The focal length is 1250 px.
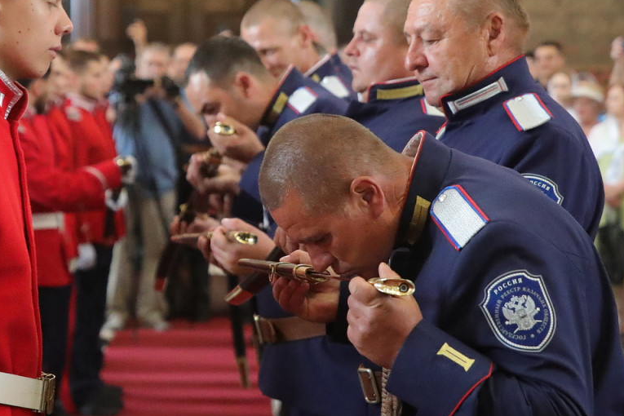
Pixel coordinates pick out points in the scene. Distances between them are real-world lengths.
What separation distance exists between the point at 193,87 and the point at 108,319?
5.19m

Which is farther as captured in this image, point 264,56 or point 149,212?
point 149,212

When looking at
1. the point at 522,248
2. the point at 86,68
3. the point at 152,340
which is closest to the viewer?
the point at 522,248

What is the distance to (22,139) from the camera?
17.2 ft

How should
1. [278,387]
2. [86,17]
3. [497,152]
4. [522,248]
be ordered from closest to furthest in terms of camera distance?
1. [522,248]
2. [497,152]
3. [278,387]
4. [86,17]

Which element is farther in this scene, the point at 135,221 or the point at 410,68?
the point at 135,221

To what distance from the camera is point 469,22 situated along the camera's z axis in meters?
2.88

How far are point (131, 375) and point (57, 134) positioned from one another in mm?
1862

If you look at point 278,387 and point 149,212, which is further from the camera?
point 149,212

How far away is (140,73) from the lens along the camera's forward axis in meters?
9.56

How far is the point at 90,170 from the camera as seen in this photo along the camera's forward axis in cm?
540

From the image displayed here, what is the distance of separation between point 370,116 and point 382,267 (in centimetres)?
178

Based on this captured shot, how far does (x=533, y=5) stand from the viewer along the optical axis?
1192cm

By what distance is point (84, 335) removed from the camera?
6323 mm

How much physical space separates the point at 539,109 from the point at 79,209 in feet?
9.68

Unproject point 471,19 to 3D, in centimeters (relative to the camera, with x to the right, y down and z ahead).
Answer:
(36, -43, 288)

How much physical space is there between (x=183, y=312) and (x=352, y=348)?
5.78m

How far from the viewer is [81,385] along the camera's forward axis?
6234mm

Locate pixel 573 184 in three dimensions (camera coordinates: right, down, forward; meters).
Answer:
(0.57, -0.05, 2.78)

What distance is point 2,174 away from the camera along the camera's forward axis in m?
1.91

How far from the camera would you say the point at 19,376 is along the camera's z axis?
1.92 meters

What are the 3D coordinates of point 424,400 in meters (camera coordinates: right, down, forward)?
(0.15, 0.26, 1.74)

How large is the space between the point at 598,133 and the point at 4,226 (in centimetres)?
681
